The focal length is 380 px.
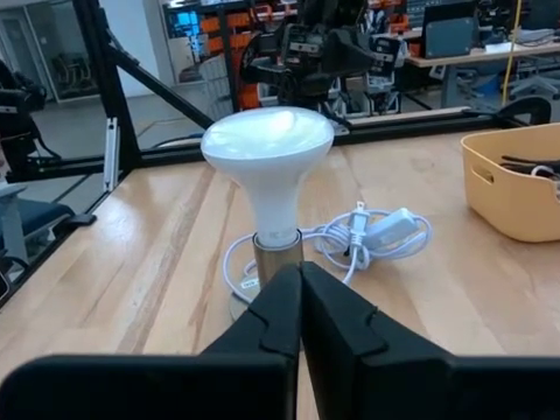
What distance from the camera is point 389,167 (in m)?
0.445

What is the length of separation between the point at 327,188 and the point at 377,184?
5.4 cm

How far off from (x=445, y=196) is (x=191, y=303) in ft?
0.872

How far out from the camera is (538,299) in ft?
0.869

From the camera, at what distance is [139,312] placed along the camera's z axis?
27.3cm

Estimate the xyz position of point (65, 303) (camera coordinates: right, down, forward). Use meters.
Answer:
(-0.168, 0.074, 0.284)

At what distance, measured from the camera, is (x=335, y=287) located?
0.086 metres

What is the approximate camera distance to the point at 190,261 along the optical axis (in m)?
0.318

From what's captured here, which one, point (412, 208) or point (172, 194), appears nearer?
point (412, 208)

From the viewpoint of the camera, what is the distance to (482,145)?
0.386 meters

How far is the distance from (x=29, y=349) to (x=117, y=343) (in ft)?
0.203

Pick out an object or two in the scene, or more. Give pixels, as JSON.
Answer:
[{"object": "white plug block", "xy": [396, 229]}]

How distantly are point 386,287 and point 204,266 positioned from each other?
0.476 feet

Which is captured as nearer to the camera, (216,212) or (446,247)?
(446,247)

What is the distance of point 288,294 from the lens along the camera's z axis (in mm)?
81

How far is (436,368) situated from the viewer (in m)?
0.038

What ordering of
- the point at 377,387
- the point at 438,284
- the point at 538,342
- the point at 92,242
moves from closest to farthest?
the point at 377,387 → the point at 538,342 → the point at 438,284 → the point at 92,242

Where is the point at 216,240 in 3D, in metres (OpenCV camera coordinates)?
(-0.058, 0.028, 0.342)
